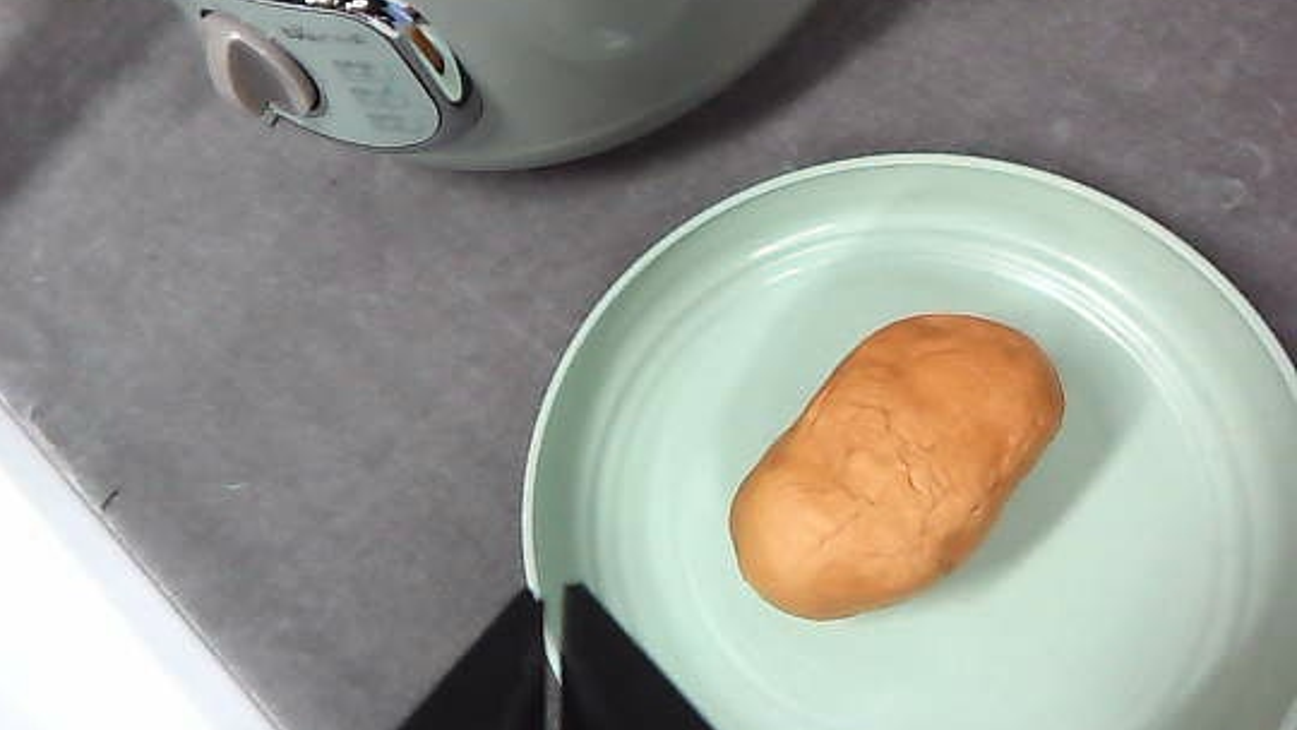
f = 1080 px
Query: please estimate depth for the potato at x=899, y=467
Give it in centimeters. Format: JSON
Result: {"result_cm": 25.4}
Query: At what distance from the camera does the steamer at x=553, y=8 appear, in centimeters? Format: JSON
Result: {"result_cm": 28.7}
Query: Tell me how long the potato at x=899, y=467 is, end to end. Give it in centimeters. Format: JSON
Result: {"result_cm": 8.9}
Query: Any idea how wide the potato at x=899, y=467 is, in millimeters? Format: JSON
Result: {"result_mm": 51}
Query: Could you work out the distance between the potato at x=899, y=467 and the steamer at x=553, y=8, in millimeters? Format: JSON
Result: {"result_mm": 147}
